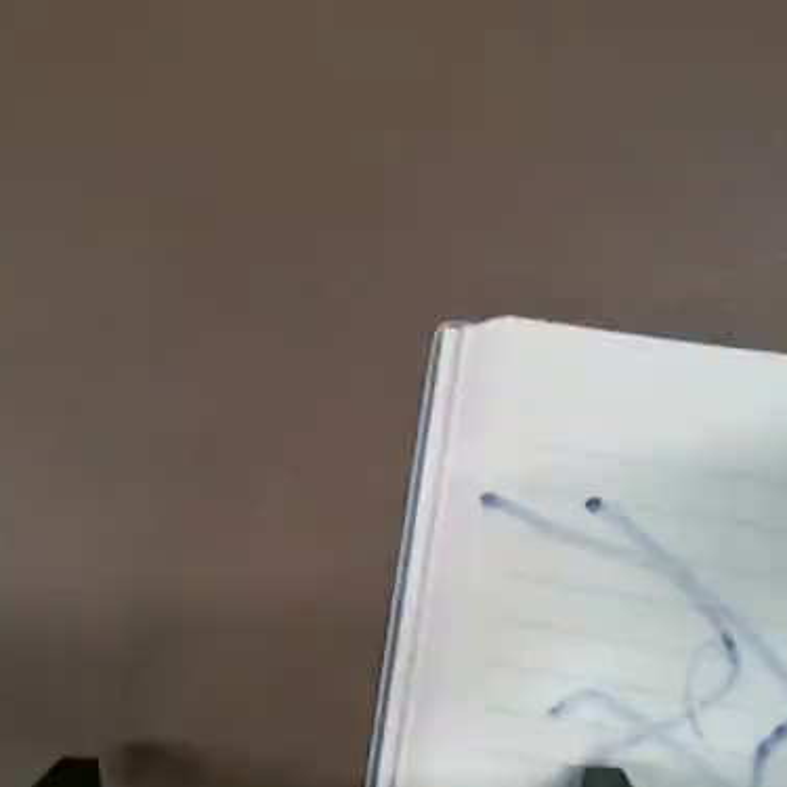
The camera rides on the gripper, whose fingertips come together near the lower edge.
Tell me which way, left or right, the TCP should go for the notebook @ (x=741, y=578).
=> Right
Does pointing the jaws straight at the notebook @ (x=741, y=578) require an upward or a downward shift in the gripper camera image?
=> Up
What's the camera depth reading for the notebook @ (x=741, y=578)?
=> 14.3 centimeters
